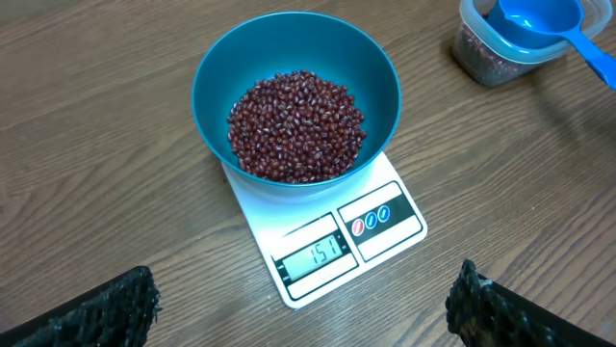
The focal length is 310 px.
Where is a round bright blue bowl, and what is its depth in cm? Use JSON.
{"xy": [283, 42], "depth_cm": 30.0}
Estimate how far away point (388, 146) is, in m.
0.349
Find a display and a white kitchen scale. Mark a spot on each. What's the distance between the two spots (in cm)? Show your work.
Display: at (321, 252), depth ≈ 28.5 cm
White kitchen scale: at (328, 234), depth ≈ 29.0 cm
Difference across the image ≈ 1.6 cm
Depth difference = 29.0 - 28.5 = 0.5 cm
Straight-line distance = sqrt(difference across the image^2 + depth difference^2) = sqrt(1.6^2 + 0.5^2) = 1.7 cm
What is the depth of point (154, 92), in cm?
36.6
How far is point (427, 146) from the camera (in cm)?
35.2
